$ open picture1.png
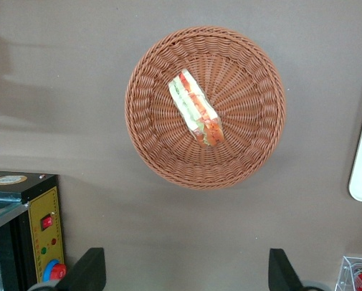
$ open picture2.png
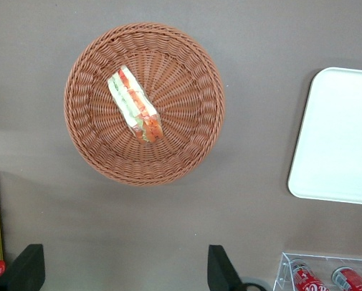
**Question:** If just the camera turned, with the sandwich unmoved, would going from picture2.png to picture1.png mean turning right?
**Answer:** No

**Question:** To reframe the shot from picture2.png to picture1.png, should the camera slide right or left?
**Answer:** Left

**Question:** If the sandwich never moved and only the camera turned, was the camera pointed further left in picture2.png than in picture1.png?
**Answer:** No

